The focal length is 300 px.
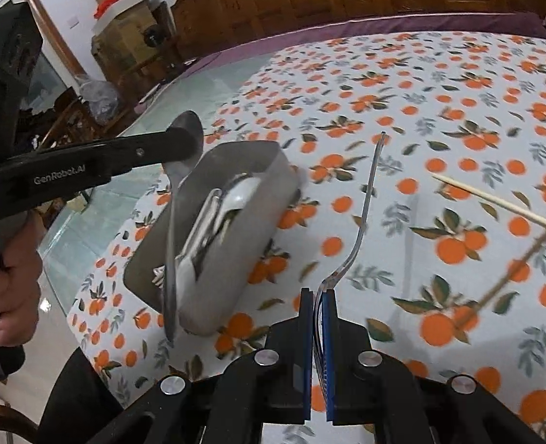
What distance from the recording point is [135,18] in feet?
5.083

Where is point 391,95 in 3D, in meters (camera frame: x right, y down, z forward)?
(0.163, -0.183, 0.376)

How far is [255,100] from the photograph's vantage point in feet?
1.799

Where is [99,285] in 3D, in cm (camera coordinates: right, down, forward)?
(-27.6, 9.7, 40.9)

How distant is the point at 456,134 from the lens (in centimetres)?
27.8

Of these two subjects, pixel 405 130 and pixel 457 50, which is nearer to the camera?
pixel 405 130

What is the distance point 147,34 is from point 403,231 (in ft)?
6.558

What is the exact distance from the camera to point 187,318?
9.45 inches

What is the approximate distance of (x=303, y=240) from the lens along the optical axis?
0.286 m

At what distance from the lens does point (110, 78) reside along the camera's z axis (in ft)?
5.758

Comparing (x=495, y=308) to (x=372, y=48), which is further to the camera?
(x=372, y=48)

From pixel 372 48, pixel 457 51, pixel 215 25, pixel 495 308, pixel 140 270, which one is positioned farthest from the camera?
pixel 215 25

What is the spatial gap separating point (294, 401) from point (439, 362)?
0.152 m

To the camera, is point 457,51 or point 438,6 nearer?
point 457,51

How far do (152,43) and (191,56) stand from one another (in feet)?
1.037

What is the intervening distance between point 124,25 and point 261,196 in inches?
80.64

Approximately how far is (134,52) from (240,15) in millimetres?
782

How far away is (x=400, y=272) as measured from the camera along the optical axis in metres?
0.220

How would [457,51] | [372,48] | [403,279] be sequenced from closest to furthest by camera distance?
[403,279] < [457,51] < [372,48]

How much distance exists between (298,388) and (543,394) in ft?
0.605

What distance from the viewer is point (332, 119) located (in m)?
0.394

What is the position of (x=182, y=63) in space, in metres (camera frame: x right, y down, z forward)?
(-0.671, -1.102, 1.836)

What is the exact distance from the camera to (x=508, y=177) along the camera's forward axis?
218 mm
